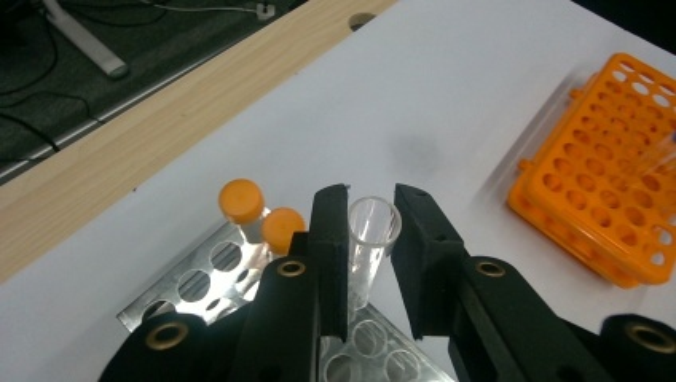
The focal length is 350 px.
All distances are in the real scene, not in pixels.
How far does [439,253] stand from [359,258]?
0.026m

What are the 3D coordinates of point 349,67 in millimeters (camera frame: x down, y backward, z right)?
(-139, -391, 15)

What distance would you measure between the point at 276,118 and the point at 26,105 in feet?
3.986

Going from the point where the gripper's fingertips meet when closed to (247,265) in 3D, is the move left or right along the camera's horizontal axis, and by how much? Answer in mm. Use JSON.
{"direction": "left", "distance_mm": 64}

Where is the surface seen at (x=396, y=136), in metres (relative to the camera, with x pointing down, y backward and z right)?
(-0.056, -0.353, 0.061)

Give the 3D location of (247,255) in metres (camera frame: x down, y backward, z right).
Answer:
(0.039, -0.209, -0.054)

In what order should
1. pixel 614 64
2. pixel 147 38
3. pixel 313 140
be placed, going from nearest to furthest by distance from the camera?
pixel 313 140 → pixel 614 64 → pixel 147 38

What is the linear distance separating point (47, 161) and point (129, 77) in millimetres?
1031

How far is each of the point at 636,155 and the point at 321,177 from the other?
0.293m

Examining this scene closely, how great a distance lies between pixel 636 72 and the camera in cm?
36.6

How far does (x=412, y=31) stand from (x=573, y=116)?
0.212 meters

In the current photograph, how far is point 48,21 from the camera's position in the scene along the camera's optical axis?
125.4 cm

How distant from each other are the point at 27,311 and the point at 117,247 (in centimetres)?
6.8

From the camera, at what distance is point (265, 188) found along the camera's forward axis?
1.021 feet

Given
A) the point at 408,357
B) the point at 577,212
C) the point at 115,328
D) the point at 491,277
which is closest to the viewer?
the point at 491,277

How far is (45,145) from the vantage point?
3.436ft

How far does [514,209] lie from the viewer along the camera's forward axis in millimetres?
313

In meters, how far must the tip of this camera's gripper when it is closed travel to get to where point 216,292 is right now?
0.128

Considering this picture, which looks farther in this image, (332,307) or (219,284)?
(219,284)

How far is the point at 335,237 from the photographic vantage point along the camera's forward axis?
0.255ft

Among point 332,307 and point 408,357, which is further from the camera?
point 408,357

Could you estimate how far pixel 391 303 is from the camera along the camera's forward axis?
0.909ft

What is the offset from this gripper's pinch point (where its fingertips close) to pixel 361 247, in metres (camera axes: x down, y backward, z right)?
(0.008, 0.023, -0.004)

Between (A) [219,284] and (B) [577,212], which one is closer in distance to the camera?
(A) [219,284]

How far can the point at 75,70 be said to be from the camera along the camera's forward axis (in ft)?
3.849

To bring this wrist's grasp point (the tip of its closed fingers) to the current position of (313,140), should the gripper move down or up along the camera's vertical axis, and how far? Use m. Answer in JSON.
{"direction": "up", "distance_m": 0.055}

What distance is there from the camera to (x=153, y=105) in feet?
1.200
